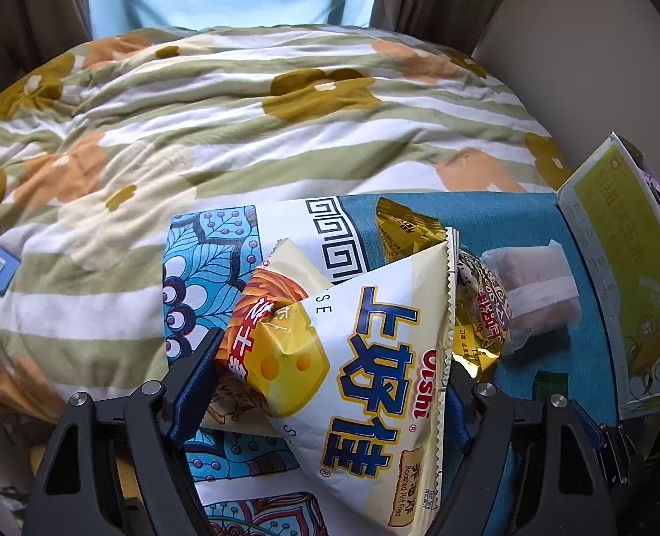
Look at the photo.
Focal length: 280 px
Prompt: depth from camera for point (x=220, y=83)
Response: 50.1 cm

Prompt: Report the point-to-point distance between point (x=399, y=274) and point (x=509, y=293).
Response: 12.9 cm

Prompt: Farther one, point (x=423, y=193) or point (x=481, y=293)?
Response: point (x=423, y=193)

